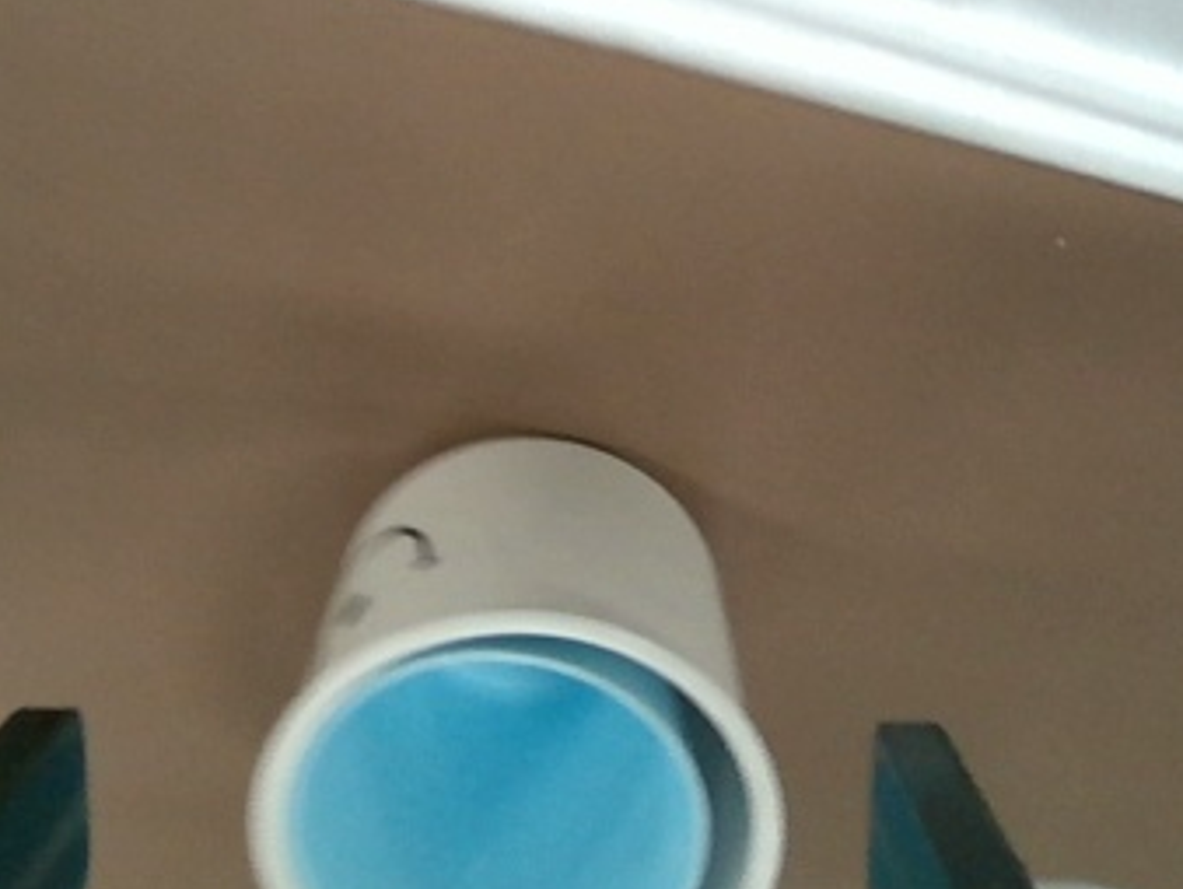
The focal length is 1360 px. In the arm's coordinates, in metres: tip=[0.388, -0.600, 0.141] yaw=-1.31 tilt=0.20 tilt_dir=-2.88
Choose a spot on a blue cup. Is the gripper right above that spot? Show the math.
Blue cup: at (481, 810)
Going straight down, the gripper lands at: (519, 376)
Offset right in the picture ~ -0.007 m
Offset up in the picture ~ -0.064 m
Picture right, in the arm's axes = (cos(yaw), sin(yaw)) = (cos(-1.31), sin(-1.31)) = (0.258, -0.966)
Picture up, in the arm's axes = (-sin(yaw), cos(yaw)) = (0.966, 0.258)
Move = offset right * picture right + offset up * picture up = -0.007 * (0.258, -0.966) + (-0.064) * (0.966, 0.258) = (-0.064, -0.010) m
New position = tip + move = (0.388, -0.600) + (-0.064, -0.010) = (0.324, -0.610) m
Distance to move = sqrt((-0.064)**2 + (-0.010)**2) = 0.065 m
Lined up (within 0.02 m)? 0.065 >= 0.02, so no
